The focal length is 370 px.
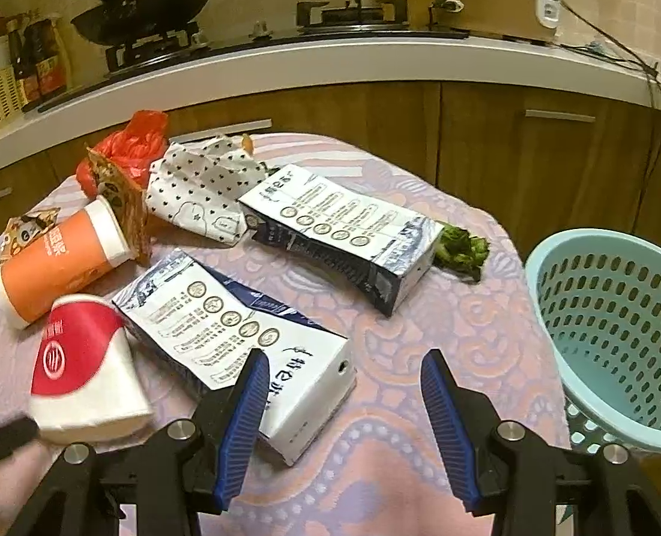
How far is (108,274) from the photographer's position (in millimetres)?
261

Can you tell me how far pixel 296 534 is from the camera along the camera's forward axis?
12.4 centimetres

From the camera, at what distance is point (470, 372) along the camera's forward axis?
18.0 centimetres

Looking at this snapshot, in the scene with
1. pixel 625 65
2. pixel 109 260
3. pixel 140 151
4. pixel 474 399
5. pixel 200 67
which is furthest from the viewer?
pixel 625 65

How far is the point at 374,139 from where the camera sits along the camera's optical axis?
480 mm

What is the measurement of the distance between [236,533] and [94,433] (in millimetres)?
85

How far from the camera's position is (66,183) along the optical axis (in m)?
0.402

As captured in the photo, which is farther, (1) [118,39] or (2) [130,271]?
(1) [118,39]

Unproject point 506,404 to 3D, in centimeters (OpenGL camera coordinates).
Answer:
(8.9, -7.0, -16.4)

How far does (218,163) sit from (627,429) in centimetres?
35.1

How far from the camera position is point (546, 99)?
0.436 meters

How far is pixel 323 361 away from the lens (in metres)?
0.146

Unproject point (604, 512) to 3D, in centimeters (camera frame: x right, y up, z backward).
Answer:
(5.4, -4.9, -4.6)

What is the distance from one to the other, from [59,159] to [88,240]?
36.3 centimetres

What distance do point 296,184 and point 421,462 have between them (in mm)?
193

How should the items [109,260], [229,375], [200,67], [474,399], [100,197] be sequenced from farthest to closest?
[200,67], [100,197], [109,260], [229,375], [474,399]

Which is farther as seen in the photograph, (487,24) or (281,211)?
(487,24)

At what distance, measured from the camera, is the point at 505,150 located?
0.496 meters

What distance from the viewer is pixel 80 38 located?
28.83 inches

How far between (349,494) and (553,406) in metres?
0.122

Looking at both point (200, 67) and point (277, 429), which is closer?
point (277, 429)

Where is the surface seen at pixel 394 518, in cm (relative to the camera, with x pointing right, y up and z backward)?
(2.5, -10.4, -12.7)
